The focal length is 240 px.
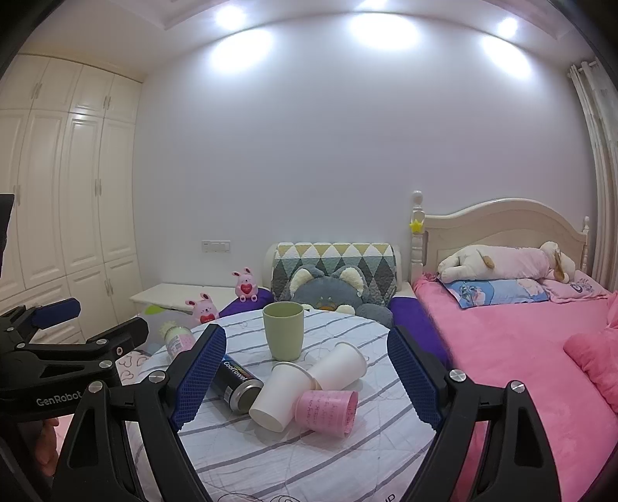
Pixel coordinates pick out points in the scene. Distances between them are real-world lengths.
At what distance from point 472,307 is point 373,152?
3.178 feet

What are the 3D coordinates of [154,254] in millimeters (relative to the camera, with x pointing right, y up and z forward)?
(-1304, -15, 1730)

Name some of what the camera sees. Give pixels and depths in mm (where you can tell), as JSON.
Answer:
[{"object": "round striped table", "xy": [309, 456], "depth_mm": 208}, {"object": "pink bed", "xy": [523, 367]}, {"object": "pink cup", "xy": [327, 412], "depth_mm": 237}, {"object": "green cup", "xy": [283, 336], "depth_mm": 410}]

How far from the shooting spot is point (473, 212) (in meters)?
1.152

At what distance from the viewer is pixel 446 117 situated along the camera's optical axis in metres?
1.115

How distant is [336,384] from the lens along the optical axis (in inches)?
12.17

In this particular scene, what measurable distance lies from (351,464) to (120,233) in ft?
7.296

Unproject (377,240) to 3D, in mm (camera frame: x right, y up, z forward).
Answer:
(395, 63, 1349)

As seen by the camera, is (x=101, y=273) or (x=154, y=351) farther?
(x=101, y=273)

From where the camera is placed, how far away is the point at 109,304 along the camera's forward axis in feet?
4.687

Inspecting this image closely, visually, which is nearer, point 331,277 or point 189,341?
point 189,341

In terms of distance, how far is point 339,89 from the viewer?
1.221m

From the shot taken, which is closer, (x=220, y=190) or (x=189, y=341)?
(x=189, y=341)

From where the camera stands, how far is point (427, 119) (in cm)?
114.6

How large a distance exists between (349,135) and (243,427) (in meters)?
1.402

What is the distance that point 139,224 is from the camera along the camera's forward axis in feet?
5.640

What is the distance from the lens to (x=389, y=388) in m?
0.326

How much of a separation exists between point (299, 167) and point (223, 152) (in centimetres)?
54.7
